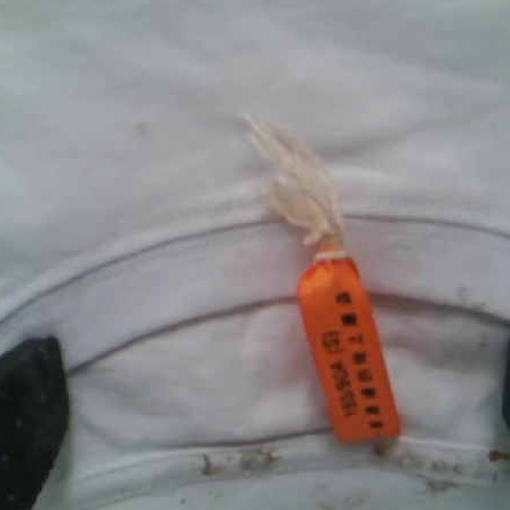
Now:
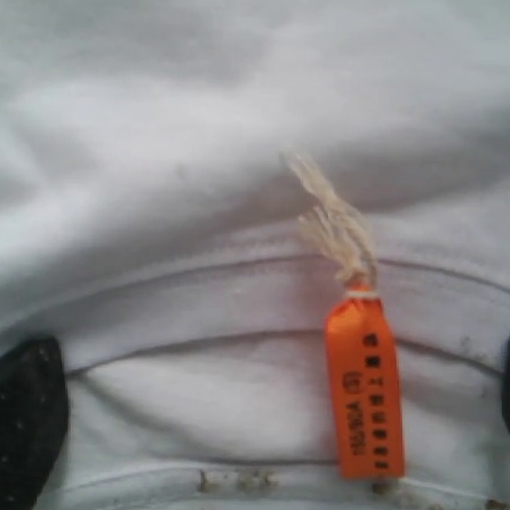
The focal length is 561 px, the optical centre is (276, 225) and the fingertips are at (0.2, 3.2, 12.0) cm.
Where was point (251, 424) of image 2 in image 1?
[249, 401]
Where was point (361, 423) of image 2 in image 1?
[348, 383]
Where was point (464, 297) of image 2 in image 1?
[456, 246]
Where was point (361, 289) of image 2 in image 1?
[330, 250]
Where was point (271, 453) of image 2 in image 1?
[272, 429]
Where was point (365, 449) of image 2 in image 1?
[357, 410]
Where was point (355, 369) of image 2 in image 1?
[332, 330]
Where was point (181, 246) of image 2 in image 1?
[154, 214]
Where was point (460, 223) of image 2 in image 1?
[441, 169]
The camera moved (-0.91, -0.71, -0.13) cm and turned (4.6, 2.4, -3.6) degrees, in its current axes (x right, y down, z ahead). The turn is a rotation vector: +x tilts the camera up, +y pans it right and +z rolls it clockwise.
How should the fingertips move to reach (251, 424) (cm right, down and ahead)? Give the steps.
Match in image 1: (249, 401)
Lens distortion: small
With the camera's turn undone = (249, 401) rotated by (-4.6, -2.4, 3.6) degrees = (211, 450)
Disparity in x = 211 - 251 = -40 px
Pixels from centre = 211 - 276 = -65 px
Depth = (focal length * move right - pixels from centre * move ahead) / disparity = (561 * (-0.91) - (-65) * (-0.13)) / (-40) = (-510.51 - 8.45) / (-40) = -518.96 / (-40) = 13.0 cm
Right of the camera = (x - centre x) * depth / focal length = (251 - 276) * 13.0 / 561 = -0.6 cm
Down from the camera = (y - centre y) * depth / focal length = (424 - 225) * 13.0 / 561 = 4.6 cm
From the fingertips = (right, down, depth) - fingertips = (-0.6, 4.6, 13.0) - (0.2, 3.2, 12.0) = (-0.8, 1.4, 1.0) cm
Between the fingers? maybe
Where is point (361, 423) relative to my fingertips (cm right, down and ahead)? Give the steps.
Match in image 1: (348, 383)
Lens distortion: small
With the camera's turn undone = (348, 383) rotated by (-4.6, -2.4, 3.6) degrees = (314, 436)
Disparity in x = 314 - 361 = -47 px
Pixels from centre = 314 - 276 = 38 px
Depth = (focal length * move right - pixels from centre * move ahead) / disparity = (561 * (-0.91) - 38 * (-0.13)) / (-47) = (-510.51 - (-4.94)) / (-47) = -505.57 / (-47) = 10.8 cm
Right of the camera = (x - centre x) * depth / focal length = (361 - 276) * 10.8 / 561 = 1.6 cm
Down from the camera = (y - centre y) * depth / focal length = (423 - 225) * 10.8 / 561 = 3.8 cm
From the fingertips = (right, down, depth) - fingertips = (1.6, 3.8, 10.8) - (0.2, 3.2, 12.0) = (1.4, 0.6, -1.2) cm
Between the fingers? yes
